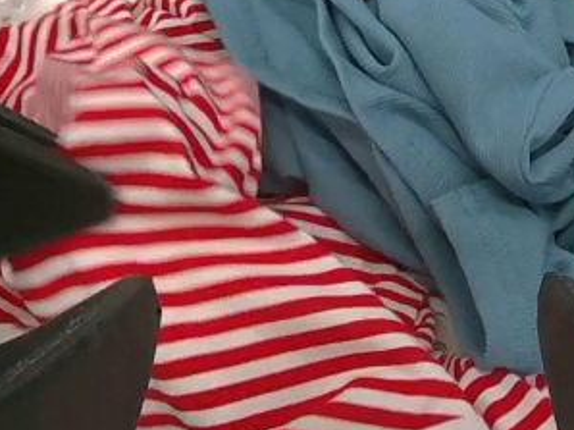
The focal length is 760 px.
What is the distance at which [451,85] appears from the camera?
0.249 metres

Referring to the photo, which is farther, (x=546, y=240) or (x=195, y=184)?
(x=546, y=240)

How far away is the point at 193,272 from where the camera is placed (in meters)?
0.223

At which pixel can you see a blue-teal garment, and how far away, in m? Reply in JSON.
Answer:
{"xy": [430, 54], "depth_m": 0.254}

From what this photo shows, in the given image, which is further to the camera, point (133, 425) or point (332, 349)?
point (332, 349)

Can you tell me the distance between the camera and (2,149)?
179 mm

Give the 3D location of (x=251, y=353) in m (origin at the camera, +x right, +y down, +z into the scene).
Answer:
(-0.010, 0.041, 0.225)

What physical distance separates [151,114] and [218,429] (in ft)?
0.305

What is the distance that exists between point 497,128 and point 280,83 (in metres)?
0.101

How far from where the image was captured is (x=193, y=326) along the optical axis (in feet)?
0.730

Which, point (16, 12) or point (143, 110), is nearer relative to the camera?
point (143, 110)

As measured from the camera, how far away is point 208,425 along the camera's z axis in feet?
0.740

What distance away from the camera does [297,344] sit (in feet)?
0.743

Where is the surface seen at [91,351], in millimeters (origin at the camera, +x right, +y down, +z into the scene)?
(-29, 20, 116)

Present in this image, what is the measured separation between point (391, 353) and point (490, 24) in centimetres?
11.5

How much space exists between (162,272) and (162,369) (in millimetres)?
28

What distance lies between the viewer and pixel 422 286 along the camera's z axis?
0.989 ft

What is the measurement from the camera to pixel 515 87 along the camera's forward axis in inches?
9.55
